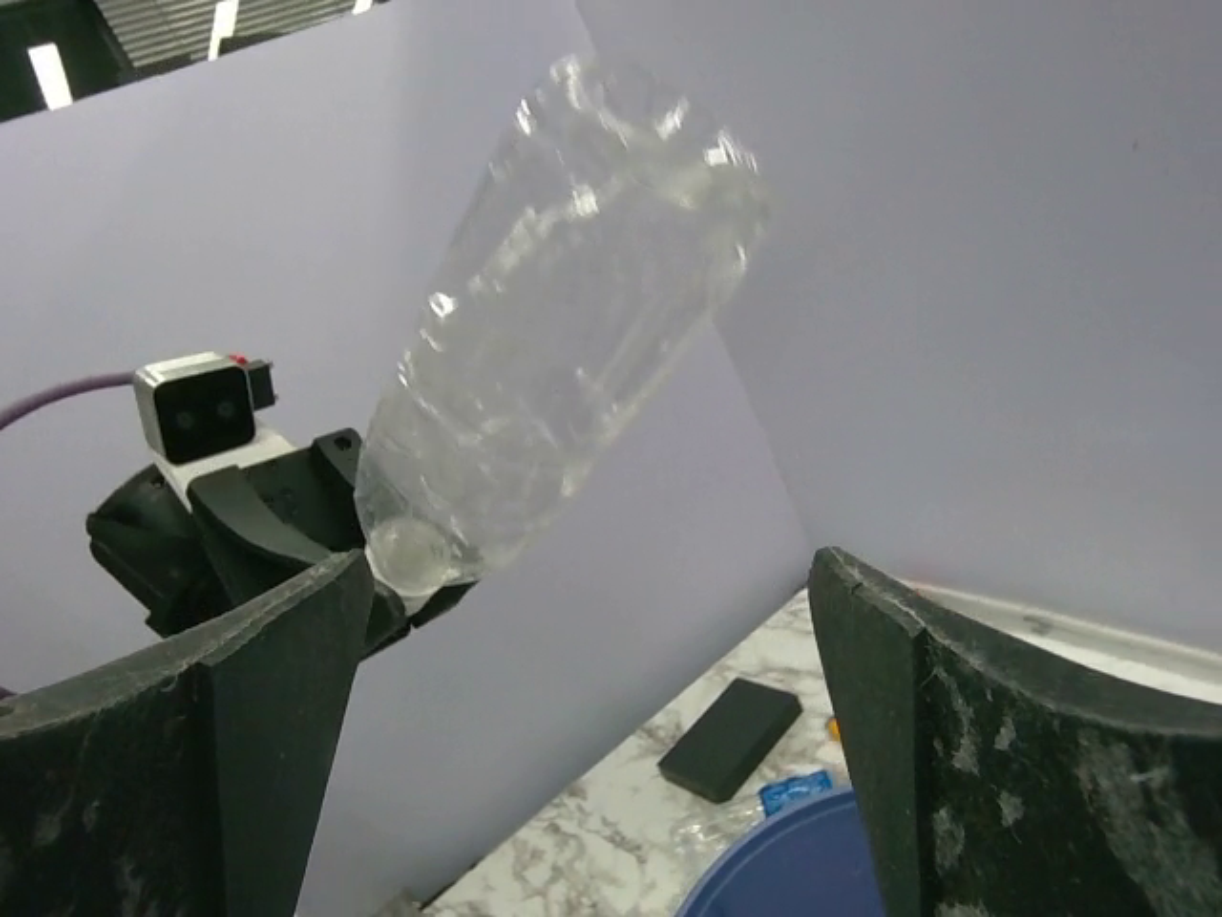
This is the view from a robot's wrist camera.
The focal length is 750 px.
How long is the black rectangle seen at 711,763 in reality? 0.161 m
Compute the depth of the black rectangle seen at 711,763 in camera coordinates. 0.848 m
